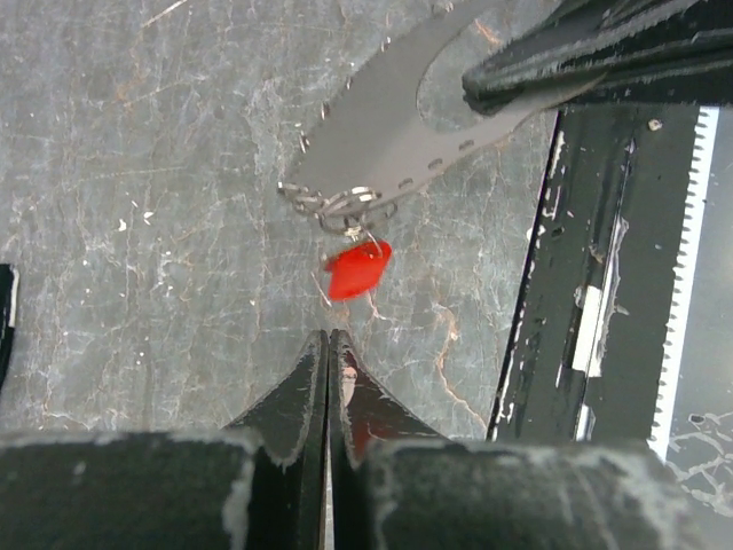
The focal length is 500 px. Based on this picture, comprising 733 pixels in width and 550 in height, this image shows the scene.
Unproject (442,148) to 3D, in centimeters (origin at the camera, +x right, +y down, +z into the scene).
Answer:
(2.0, -3.4, 13.6)

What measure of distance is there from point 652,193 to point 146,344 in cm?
44.8

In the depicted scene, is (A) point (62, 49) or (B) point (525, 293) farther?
(A) point (62, 49)

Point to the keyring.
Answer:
(380, 138)

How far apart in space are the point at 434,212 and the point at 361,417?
36.3cm

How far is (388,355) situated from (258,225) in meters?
0.16

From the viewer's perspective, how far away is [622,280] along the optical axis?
41.6 cm

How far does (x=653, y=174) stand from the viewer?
1.433 feet

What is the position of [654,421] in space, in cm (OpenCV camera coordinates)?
(22.0, 11.2, 39.1)

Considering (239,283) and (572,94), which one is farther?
(239,283)

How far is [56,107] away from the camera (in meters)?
0.46

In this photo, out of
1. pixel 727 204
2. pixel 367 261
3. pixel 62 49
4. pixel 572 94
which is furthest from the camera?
pixel 62 49

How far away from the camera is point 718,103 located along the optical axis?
0.415 ft

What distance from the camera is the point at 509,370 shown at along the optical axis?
40.3 centimetres

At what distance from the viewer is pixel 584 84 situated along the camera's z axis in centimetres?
13.7

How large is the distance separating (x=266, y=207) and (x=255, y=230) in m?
0.02

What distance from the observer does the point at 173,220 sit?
432 mm

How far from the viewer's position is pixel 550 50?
13.8 cm
